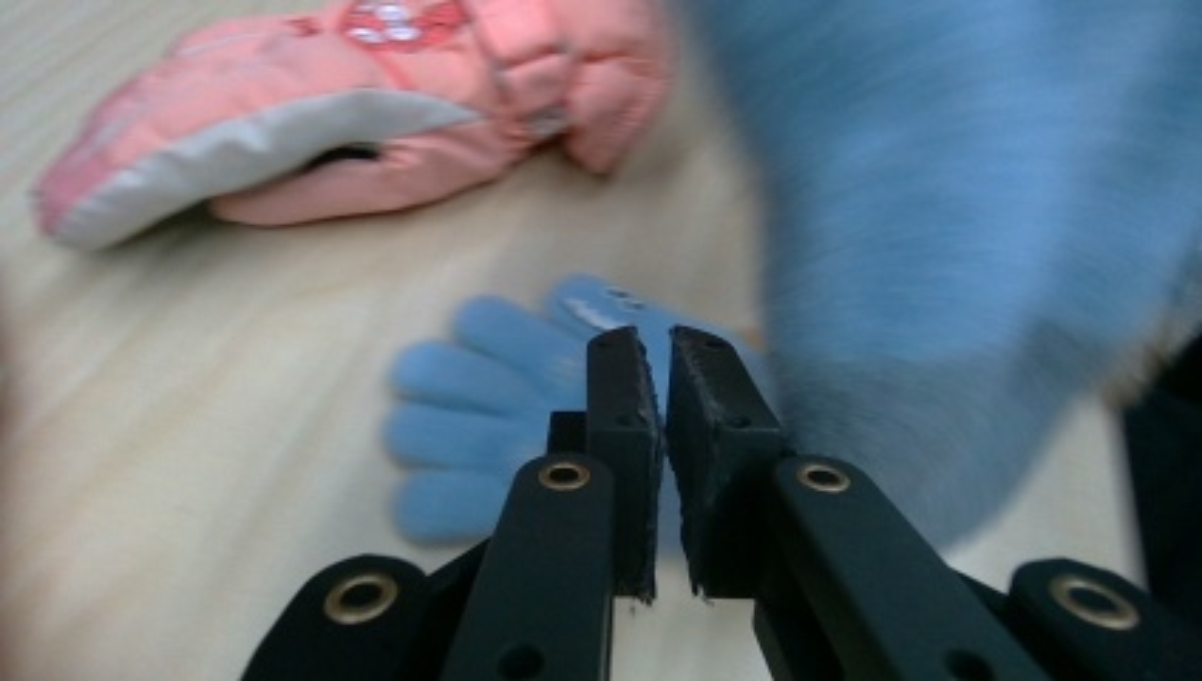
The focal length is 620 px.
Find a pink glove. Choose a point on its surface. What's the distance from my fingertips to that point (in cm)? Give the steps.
Where the fingertips would meet: pixel (653, 381), depth ≈ 11.4 cm
Pink glove: pixel (418, 86), depth ≈ 18.8 cm
Forward = object depth − fingertip depth = 18.8 − 11.4 = 7.4 cm
Right of the fingertips ≈ -6.6 cm
Down from the fingertips ≈ -8.5 cm
Straight-line distance = √(forward² + right² + down²) = √(7.4² + (-6.6)² + (-8.5)²) = 13.1 cm
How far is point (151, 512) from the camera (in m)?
0.155
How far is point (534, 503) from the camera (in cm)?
7.0
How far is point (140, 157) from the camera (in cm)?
16.0
